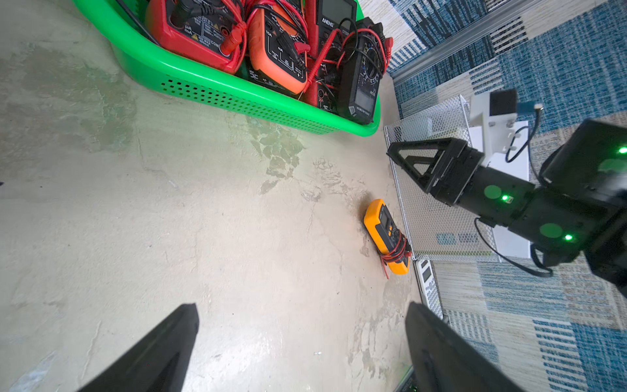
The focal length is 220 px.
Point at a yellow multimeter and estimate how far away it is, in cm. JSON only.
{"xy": [379, 223], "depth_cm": 40.9}
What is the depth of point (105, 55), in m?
0.207
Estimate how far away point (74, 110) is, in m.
0.186
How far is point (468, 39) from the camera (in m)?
0.607
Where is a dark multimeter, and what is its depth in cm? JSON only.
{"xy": [325, 12], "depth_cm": 29.5}
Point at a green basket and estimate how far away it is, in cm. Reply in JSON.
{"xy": [170, 74], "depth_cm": 15.8}
